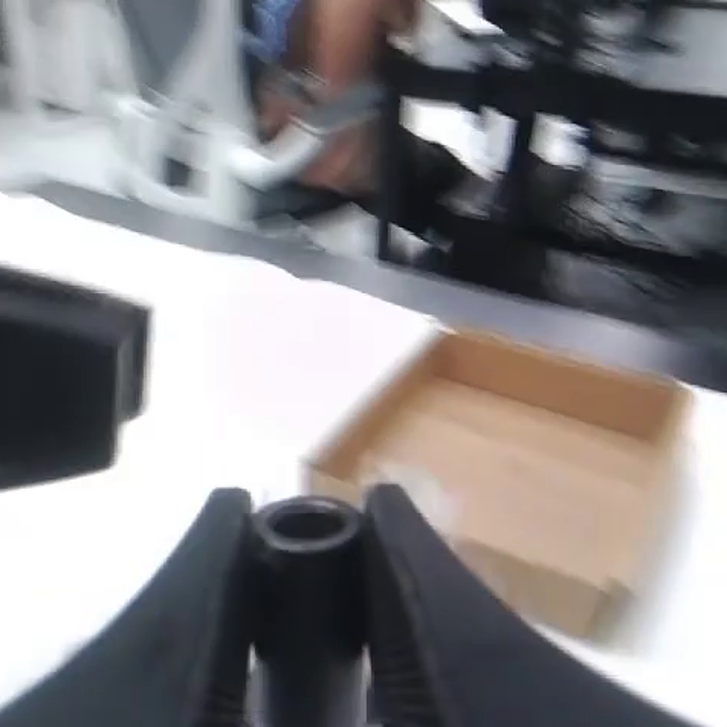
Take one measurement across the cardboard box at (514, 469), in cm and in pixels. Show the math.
Actual size ≈ 14.9 cm
Edges: (357, 415), (659, 520)
Size in the image = √((659 - 357)² + (520 - 415)²) = 320 px
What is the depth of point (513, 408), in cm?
45.3
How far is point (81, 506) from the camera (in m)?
0.39
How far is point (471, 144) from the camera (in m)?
1.90
